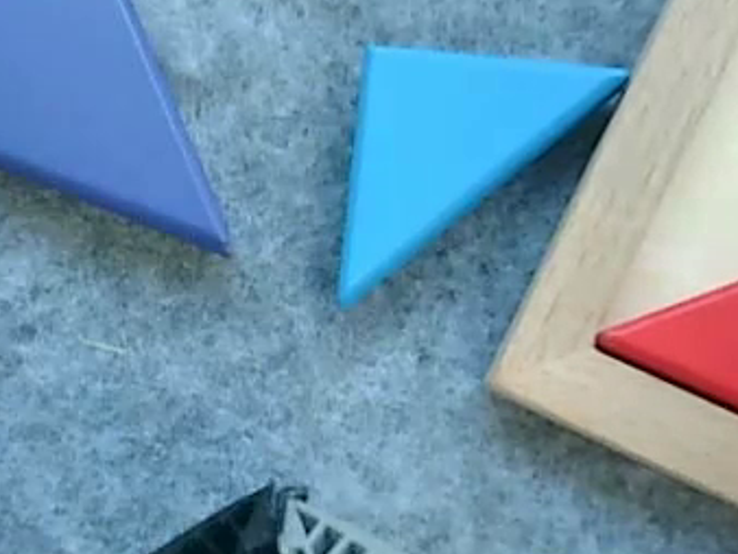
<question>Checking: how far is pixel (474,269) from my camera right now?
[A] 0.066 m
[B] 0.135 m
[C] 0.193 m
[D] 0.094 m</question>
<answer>[B] 0.135 m</answer>
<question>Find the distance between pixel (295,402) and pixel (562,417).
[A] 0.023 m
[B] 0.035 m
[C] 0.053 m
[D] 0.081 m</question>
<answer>[B] 0.035 m</answer>
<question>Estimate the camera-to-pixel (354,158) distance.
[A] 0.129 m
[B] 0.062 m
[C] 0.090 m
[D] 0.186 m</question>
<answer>[A] 0.129 m</answer>
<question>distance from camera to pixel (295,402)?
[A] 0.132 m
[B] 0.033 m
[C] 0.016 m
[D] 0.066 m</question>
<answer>[A] 0.132 m</answer>
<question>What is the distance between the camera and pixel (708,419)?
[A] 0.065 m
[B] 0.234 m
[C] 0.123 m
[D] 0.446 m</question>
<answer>[C] 0.123 m</answer>
